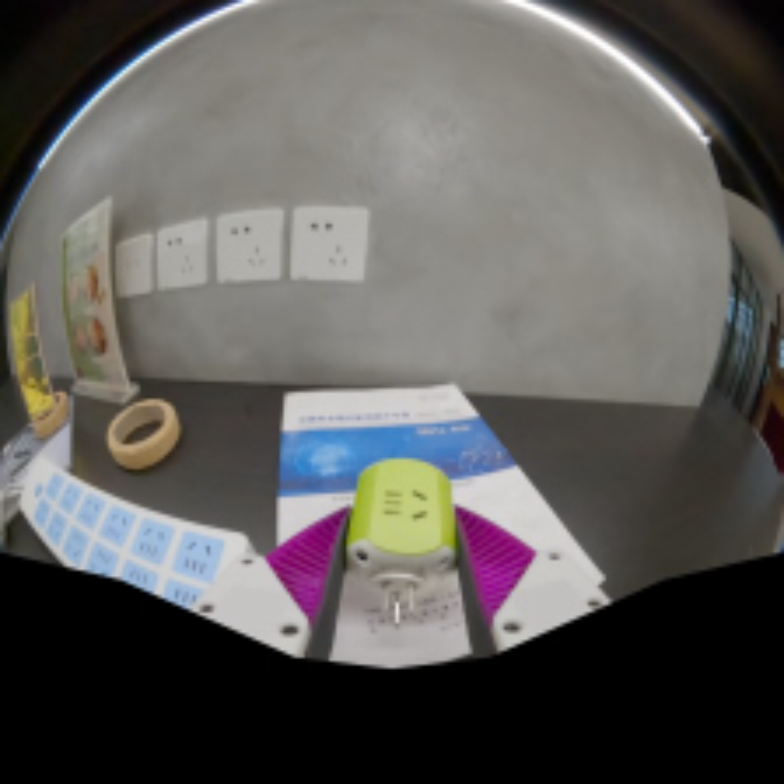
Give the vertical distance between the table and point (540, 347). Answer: 8.1 centimetres
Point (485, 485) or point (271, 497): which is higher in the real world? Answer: point (485, 485)
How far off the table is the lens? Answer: 20.6 centimetres
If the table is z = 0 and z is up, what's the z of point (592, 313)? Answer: 14.7 centimetres
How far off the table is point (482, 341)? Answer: 8.0 centimetres
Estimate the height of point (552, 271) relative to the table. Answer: 19.3 centimetres
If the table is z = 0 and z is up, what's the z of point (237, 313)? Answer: 10.1 centimetres
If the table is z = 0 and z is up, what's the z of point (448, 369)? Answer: 3.7 centimetres
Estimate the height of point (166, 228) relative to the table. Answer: 23.1 centimetres
